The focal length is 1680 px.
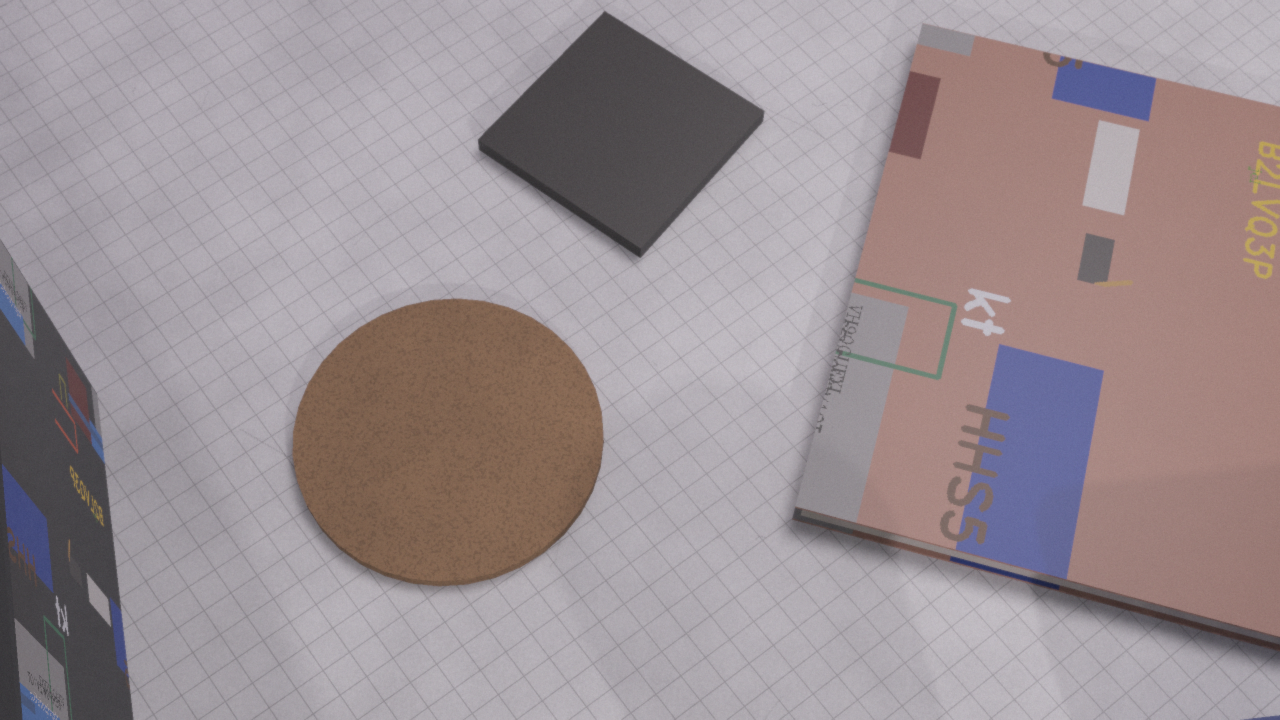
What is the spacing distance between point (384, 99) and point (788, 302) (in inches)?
5.56

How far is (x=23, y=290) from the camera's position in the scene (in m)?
0.409

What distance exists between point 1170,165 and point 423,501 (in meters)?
0.242

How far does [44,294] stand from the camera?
0.487m

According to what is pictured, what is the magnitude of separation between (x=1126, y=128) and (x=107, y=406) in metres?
0.310

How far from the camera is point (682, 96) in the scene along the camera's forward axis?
1.690ft

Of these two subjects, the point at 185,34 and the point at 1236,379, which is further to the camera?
the point at 185,34

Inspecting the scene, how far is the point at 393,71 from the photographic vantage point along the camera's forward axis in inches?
20.66

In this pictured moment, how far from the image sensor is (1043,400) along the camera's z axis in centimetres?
46.5

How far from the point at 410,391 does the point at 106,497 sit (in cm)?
8.6

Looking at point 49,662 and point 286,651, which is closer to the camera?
point 49,662

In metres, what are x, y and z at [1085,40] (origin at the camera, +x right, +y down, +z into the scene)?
(0.142, -0.102, 0.534)

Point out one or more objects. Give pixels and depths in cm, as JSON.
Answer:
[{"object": "coaster", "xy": [448, 442], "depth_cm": 46.3}]

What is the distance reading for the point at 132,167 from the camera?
507mm

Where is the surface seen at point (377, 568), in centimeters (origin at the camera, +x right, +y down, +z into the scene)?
(-7.0, 5.5, 44.6)

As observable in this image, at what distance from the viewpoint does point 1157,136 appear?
506 millimetres

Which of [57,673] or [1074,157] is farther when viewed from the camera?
[1074,157]

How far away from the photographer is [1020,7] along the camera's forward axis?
0.540m
